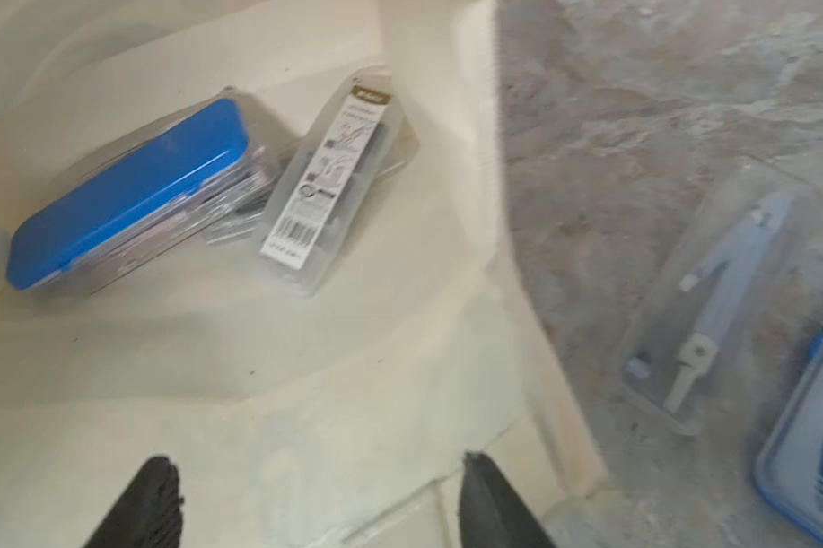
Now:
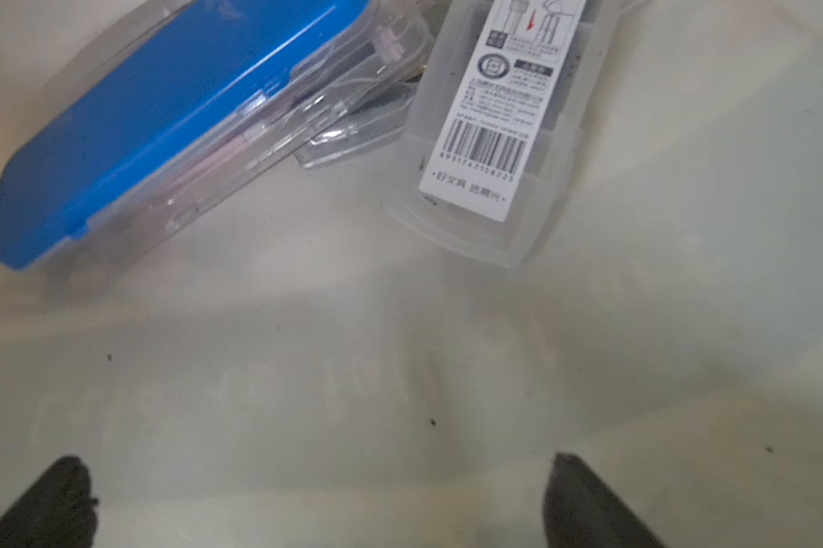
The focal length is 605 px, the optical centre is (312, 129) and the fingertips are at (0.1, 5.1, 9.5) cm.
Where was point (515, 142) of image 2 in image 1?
[311, 230]
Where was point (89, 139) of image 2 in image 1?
[76, 213]
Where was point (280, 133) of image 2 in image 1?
[192, 219]
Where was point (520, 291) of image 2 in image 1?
[308, 309]
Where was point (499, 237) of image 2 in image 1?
[298, 279]
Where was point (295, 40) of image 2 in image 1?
[205, 167]
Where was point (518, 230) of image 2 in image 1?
[307, 275]
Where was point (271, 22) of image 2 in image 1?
[194, 156]
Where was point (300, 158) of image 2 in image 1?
[205, 236]
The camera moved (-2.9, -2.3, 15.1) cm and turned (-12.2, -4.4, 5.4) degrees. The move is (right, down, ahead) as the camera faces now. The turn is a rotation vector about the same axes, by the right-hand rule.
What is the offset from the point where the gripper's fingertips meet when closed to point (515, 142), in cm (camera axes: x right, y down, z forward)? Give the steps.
In image 1: (311, 230)
Lens distortion: small
Corrected for the turn = (311, 230) rotated by (12.2, 4.4, -5.4) degrees = (361, 98)
Disparity in x = 361 − 515 = -154 px
Pixels from centre = 361 − 312 = 49 px
Depth = (focal length × move right − pixels from centre × move ahead) / disparity = (605 × (-2.9) − 49 × 15.1) / (-154) = (-1754.5 − 739.9) / (-154) = -2494.4 / (-154) = 16.2 cm
Right of the camera = (x − centre x) × depth / focal length = (515 − 312) × 16.2 / 605 = 5.4 cm
Down from the camera = (y − centre y) × depth / focal length = (142 − 129) × 16.2 / 605 = 0.3 cm
From the fingertips = (right, down, depth) − fingertips = (5.4, 0.3, 16.2) − (0.1, 5.1, 9.5) = (5.3, -4.8, 6.7) cm
Would the fingertips close on that exact spot? no
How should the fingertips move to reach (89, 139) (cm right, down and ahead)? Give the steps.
In image 1: (76, 213)
Lens distortion: small
Corrected for the turn = (76, 213) rotated by (12.2, 4.4, -5.4) degrees = (133, 102)
Disparity in x = 133 − 89 = 44 px
Pixels from centre = 133 − 312 = -179 px
Depth = (focal length × move right − pixels from centre × move ahead) / disparity = (605 × (-2.9) − (-179) × 15.1) / 44 = (-1754.5 − (-2702.9)) / 44 = 948.4 / 44 = 21.6 cm
Right of the camera = (x − centre x) × depth / focal length = (89 − 312) × 21.6 / 605 = -8.0 cm
Down from the camera = (y − centre y) × depth / focal length = (139 − 129) × 21.6 / 605 = 0.4 cm
From the fingertips = (right, down, depth) − fingertips = (-8.0, 0.4, 21.6) − (0.1, 5.1, 9.5) = (-8.1, -4.7, 12.1) cm
Would the fingertips close on that exact spot? no
